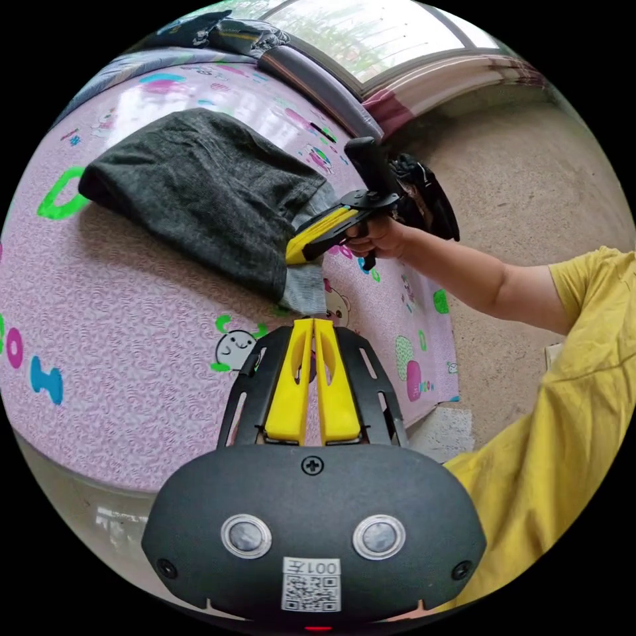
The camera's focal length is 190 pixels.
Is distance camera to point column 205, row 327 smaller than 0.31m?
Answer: Yes.
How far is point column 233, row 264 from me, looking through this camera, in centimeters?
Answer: That's 14.9cm.
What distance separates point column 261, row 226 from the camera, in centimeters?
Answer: It's about 17.1cm away.
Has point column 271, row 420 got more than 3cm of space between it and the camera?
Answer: Yes.
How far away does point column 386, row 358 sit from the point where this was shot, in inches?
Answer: Point column 386, row 358 sits about 13.8in away.
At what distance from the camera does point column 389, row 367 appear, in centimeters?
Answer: The depth is 35.1cm.
